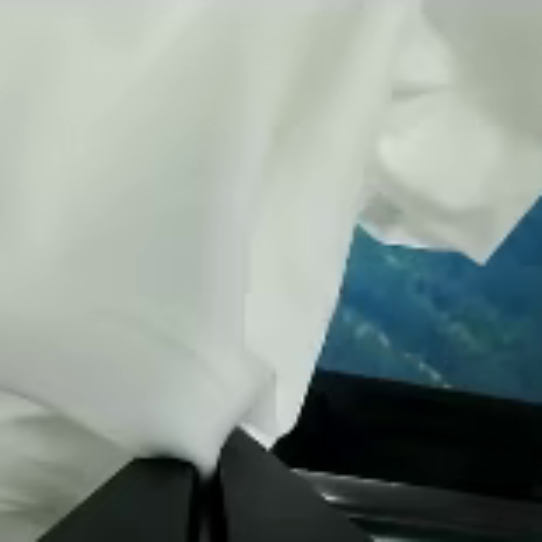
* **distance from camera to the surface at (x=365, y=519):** 0.315 metres.
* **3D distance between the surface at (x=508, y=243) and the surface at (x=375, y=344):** 0.059 metres.
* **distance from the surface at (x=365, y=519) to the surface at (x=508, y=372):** 0.079 metres.
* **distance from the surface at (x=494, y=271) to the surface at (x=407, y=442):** 0.072 metres.
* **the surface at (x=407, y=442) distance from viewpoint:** 0.311 metres.
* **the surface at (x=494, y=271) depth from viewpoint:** 0.298 metres.
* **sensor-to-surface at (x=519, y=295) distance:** 0.302 metres.
